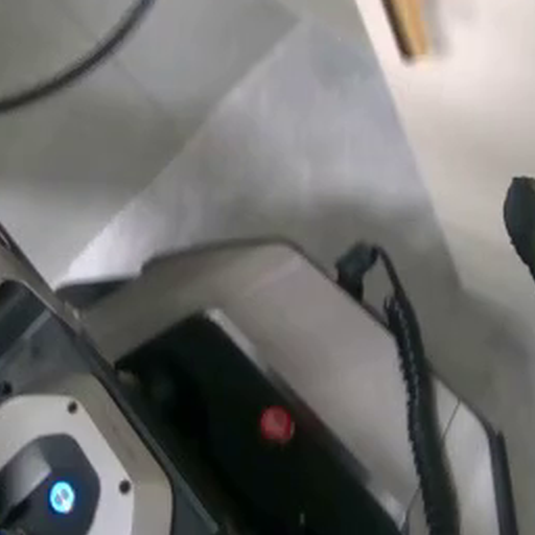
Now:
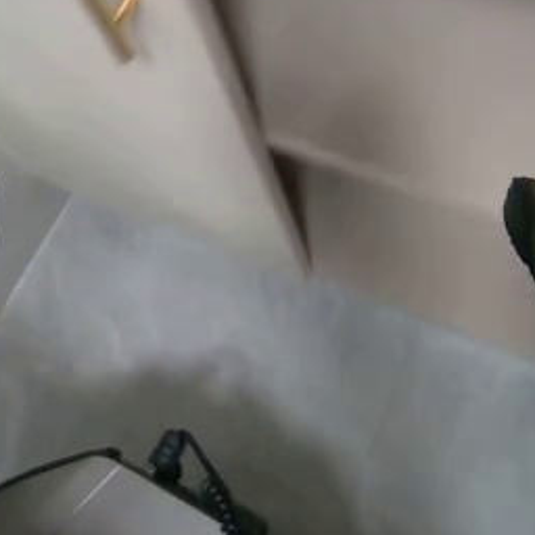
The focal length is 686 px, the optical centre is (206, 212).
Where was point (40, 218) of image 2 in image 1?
[259, 38]
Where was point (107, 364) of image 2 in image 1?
[291, 200]
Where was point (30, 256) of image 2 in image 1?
[240, 75]
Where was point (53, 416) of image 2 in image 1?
[226, 237]
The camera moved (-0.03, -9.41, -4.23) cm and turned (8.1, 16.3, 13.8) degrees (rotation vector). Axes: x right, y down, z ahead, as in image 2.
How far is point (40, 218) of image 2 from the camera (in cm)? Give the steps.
Same point in image 1: (259, 38)
Lens distortion: small
Corrected for the turn = (259, 38) rotated by (-8.1, -16.3, -13.8) degrees = (32, 151)
Disparity in y = 151 − 218 = -67 px
Pixels from centre = 151 − 212 = -61 px
Depth = (focal length × move down − pixels from centre × move ahead) ÷ disparity = (686 × (-9.41) − (-61) × (-4.23)) ÷ (-67) = (-6455.26 − 258.03) ÷ (-67) = -6713.29 ÷ (-67) = 100.2 cm
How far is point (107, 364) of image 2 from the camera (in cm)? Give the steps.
Same point in image 1: (291, 200)
Lens distortion: small
Corrected for the turn = (291, 200) rotated by (-8.1, -16.3, -13.8) degrees = (102, 301)
Disparity in y = 301 − 364 = -63 px
Pixels from centre = 301 − 212 = 89 px
Depth = (focal length × move down − pixels from centre × move ahead) ÷ disparity = (686 × (-9.41) − 89 × (-4.23)) ÷ (-63) = (-6455.26 − (-376.47)) ÷ (-63) = -6078.79 ÷ (-63) = 96.5 cm
